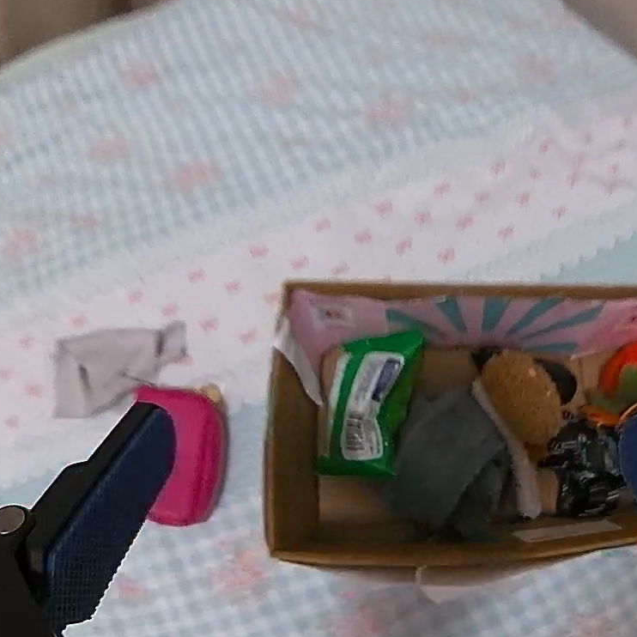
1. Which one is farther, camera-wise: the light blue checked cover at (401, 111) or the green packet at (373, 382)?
light blue checked cover
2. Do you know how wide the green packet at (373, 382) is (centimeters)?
5.4
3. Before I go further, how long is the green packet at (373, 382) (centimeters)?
10.0
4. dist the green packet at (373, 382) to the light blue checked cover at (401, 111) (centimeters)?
30.3
